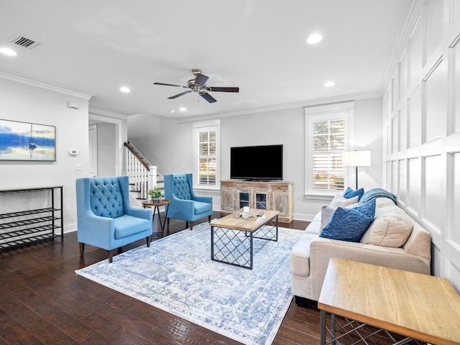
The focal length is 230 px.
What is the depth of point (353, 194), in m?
3.50
